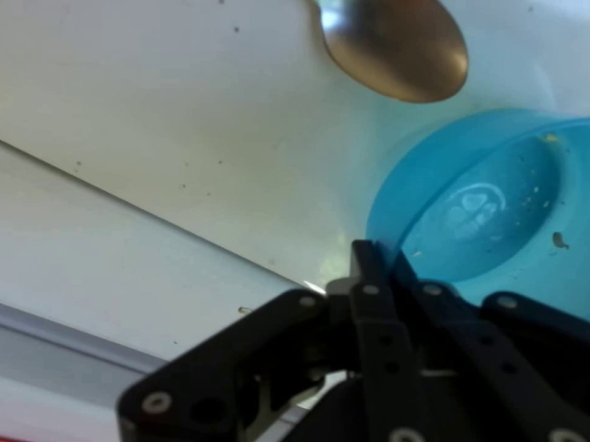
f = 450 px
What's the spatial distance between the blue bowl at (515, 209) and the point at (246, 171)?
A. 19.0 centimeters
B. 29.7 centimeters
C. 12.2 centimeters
C
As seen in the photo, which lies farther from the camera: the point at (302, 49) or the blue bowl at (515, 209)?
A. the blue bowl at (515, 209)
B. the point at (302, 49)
A
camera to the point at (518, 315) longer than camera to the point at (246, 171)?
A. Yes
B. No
B
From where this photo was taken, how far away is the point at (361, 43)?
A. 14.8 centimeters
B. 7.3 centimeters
A
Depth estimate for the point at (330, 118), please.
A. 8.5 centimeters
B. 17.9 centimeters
B
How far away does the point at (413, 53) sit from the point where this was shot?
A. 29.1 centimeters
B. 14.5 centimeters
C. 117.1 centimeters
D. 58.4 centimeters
B
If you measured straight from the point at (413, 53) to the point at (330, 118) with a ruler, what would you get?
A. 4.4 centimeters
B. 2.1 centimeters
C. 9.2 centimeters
A
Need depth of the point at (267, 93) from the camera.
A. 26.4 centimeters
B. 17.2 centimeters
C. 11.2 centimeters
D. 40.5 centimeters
B
